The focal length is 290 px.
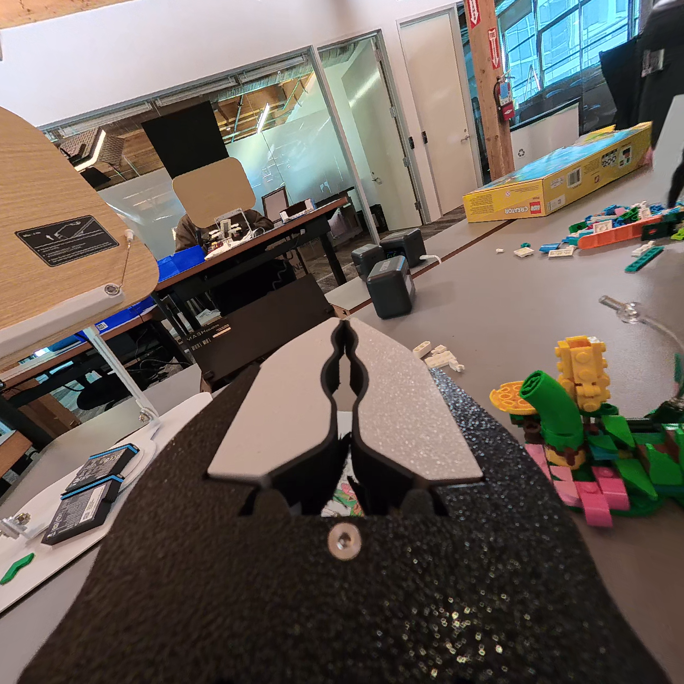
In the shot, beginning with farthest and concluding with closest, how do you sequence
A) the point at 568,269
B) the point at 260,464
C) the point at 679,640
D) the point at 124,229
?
1. the point at 124,229
2. the point at 568,269
3. the point at 679,640
4. the point at 260,464

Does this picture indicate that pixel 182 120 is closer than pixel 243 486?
No

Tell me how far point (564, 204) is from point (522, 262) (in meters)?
0.231

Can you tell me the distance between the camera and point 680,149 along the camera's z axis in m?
0.252

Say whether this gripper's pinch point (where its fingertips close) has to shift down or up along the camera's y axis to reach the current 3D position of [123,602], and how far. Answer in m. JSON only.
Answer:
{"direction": "down", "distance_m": 0.048}

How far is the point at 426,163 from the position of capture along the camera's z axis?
166.33 inches

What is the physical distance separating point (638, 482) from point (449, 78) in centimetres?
567.0

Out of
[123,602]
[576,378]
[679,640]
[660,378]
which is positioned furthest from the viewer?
[660,378]

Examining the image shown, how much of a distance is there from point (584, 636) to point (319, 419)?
5.8 cm

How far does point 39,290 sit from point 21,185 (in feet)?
0.374

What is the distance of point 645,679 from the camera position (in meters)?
0.039

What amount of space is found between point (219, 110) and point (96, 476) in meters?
4.132

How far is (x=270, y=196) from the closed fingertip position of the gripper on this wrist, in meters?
2.792

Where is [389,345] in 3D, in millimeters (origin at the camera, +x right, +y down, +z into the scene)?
(18, 1, 107)

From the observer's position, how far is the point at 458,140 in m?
4.396

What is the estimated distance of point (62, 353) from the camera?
4.387 feet

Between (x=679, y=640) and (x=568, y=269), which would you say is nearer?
(x=679, y=640)

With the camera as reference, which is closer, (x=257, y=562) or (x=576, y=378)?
(x=257, y=562)

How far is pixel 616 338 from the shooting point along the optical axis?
0.206 metres

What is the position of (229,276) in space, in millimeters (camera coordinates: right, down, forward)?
(-604, -350, 1537)

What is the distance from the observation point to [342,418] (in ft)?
0.804

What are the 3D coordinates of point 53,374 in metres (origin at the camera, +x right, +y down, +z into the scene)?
(-1.428, 0.159, 1.420)

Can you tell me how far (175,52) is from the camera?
281.8cm

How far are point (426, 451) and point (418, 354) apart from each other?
21.1cm

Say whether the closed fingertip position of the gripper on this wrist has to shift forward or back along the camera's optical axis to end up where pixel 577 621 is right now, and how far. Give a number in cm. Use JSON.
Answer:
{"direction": "back", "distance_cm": 10.2}

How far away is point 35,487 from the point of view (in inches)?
14.10

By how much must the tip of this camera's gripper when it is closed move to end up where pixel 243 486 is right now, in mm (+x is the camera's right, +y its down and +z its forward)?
(-22, 41, -82)
